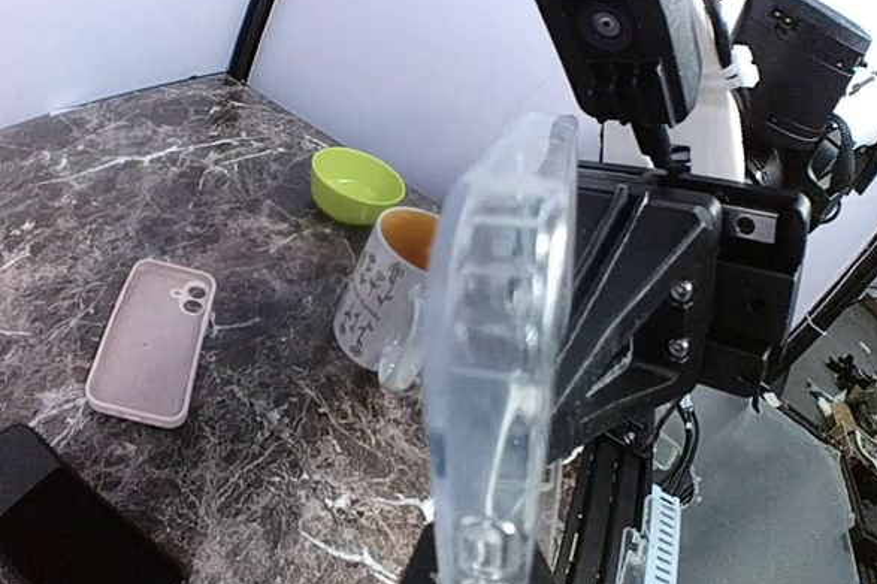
* **TCP correction for the black phone:** left: 206 millimetres, then down: 139 millimetres
* **side offset from the jaws to the case near (141, 378):** left: 232 millimetres
* **forward distance from the gripper tips along the tool axis to the case near (141, 378):** 185 millimetres
